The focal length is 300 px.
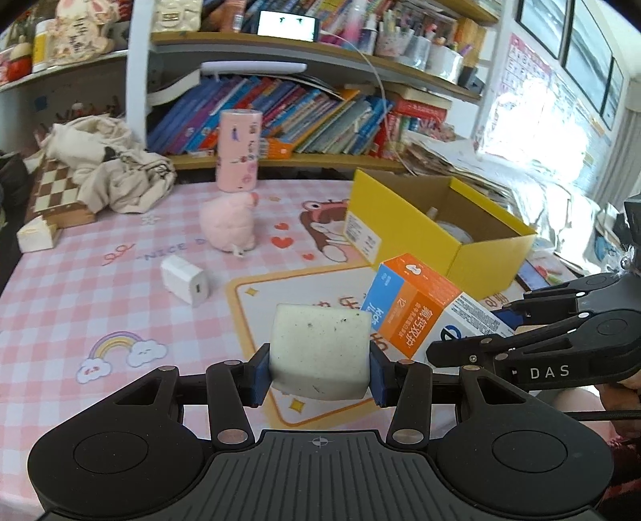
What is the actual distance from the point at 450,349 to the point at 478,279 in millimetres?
238

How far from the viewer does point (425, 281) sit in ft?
0.67

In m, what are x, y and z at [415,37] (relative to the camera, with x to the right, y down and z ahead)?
(0.233, -0.593, 0.540)

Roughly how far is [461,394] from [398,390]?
24 millimetres

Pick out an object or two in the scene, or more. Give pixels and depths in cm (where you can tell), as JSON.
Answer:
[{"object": "pink plush toy", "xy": [228, 226], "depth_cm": 37.4}, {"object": "orange-and-blue toothpaste box", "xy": [416, 308], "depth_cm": 19.8}, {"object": "bookshelf", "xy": [320, 116], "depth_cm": 69.5}, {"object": "chessboard", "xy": [52, 192]}, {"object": "pink cylinder", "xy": [238, 156], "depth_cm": 52.9}, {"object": "speckled white sponge block", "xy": [319, 352], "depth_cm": 13.4}]

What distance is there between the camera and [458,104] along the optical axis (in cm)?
84.2

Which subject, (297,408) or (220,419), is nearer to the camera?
(220,419)

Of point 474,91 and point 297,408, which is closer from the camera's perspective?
point 297,408

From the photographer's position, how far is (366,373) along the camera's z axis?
12.8cm

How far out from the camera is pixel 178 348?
273mm

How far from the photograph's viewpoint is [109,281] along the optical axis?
0.32m

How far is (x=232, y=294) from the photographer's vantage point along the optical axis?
349 mm

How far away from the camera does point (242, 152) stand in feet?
1.73

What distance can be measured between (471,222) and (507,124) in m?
1.21

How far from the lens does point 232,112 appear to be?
485 mm

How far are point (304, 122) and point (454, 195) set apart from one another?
41.6 cm

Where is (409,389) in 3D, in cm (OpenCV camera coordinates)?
(2.6, 3.3, 8.2)

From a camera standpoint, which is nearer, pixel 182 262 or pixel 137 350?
pixel 137 350
